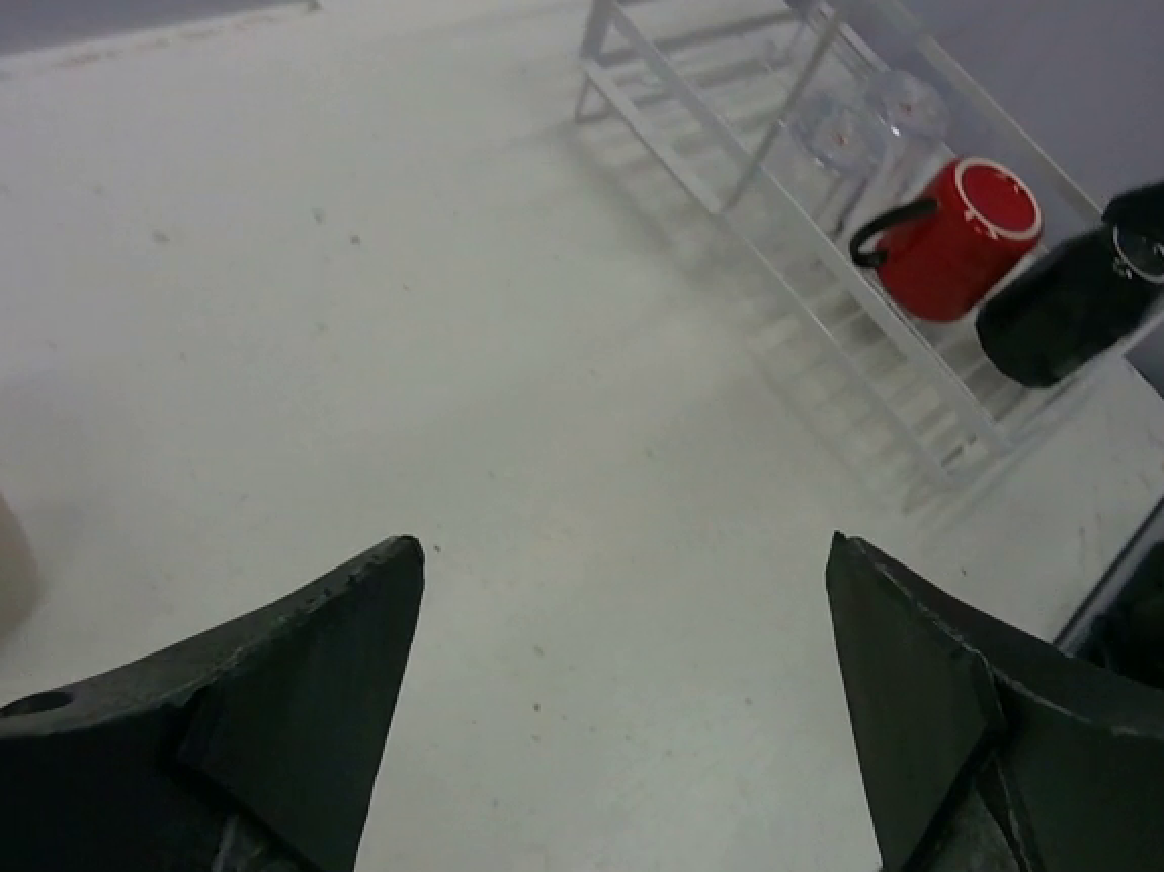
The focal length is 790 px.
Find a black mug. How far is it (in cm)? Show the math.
Position in the image: (1063, 308)
Edges: (1040, 259), (1108, 346)
Apparent span = √((1108 − 1040)² + (346 − 259)²) = 110 px
Real span ≈ 7.6 cm
Distance from the camera = focal length × real span / apparent span = 790 × 7.6 / 110 = 54.6 cm
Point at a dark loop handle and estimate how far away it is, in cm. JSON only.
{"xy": [905, 217], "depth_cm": 53.0}
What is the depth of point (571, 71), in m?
0.638
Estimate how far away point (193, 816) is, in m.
0.080
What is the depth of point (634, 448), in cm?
50.5
